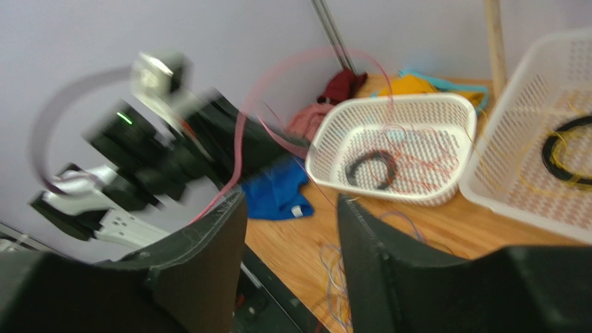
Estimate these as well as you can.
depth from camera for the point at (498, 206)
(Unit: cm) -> It's roughly 43.2 cm from the lens.
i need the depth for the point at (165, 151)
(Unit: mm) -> The point at (165, 151) sits about 343 mm away.
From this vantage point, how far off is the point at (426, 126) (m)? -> It's 0.687 m away.
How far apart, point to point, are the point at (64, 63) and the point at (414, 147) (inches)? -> Somewhere around 31.2 in.
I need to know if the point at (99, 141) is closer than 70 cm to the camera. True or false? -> True.
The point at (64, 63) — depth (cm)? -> The point at (64, 63) sits about 63.3 cm away.
